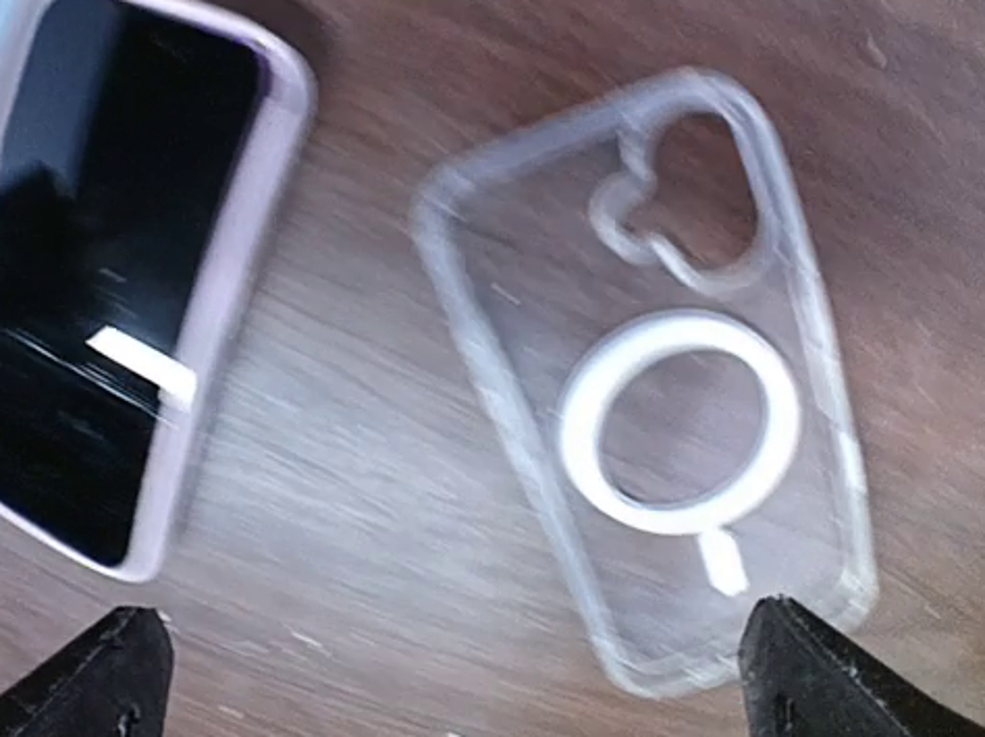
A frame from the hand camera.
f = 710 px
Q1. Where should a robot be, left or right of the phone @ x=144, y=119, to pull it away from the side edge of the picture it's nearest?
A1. right

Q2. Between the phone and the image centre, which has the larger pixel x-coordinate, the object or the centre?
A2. the centre

